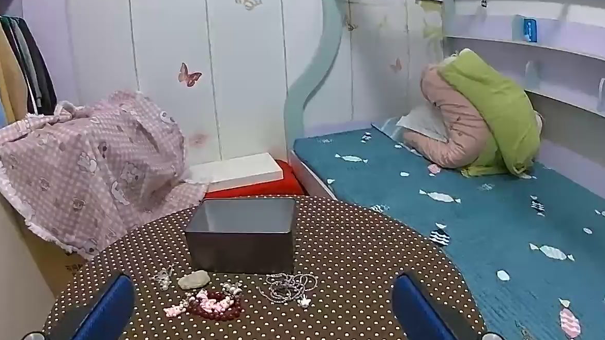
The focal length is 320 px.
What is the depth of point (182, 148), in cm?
143.0
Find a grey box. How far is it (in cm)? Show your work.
Position in the image: (230, 234)
Edge pixels: (185, 235), (294, 235)
Size in the image = 294 - 185 = 109 px
Real size ≈ 14.3 cm
Depth = focal length * real size / size in the image = 320 * 14.3 / 109 = 42.0 cm
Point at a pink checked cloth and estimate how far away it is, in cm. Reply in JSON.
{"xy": [89, 173], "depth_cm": 89.5}
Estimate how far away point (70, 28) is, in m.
1.30
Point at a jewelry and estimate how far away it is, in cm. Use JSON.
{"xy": [287, 288], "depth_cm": 39.0}
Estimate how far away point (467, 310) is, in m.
0.30
